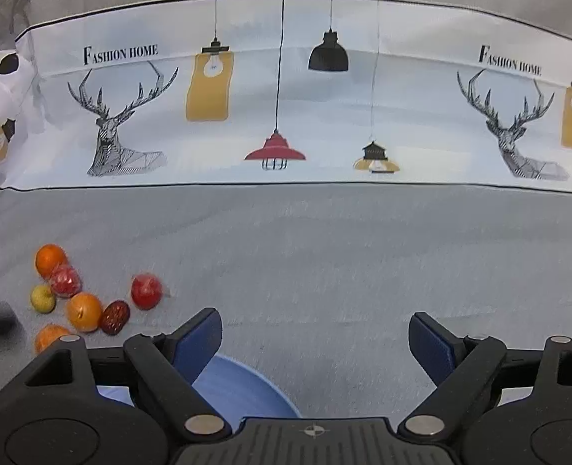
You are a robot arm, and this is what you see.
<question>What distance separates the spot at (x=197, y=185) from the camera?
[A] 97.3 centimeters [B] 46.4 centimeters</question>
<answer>[B]</answer>
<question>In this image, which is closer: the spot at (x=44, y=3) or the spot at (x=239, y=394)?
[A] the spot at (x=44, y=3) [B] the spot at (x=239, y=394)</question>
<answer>[B]</answer>
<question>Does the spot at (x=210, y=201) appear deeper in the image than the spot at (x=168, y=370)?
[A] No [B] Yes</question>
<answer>[B]</answer>
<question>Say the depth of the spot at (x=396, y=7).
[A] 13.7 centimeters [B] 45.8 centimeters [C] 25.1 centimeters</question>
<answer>[B]</answer>
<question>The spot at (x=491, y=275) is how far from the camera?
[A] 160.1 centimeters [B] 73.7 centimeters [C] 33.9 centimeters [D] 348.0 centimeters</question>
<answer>[C]</answer>
